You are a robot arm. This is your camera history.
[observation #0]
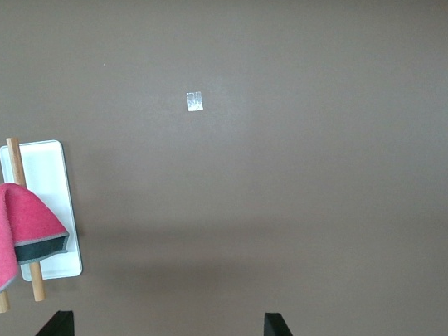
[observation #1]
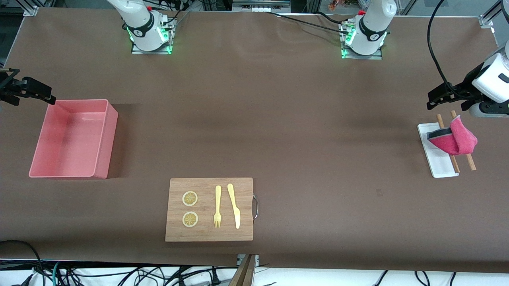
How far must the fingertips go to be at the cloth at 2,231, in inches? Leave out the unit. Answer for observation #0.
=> 13.6
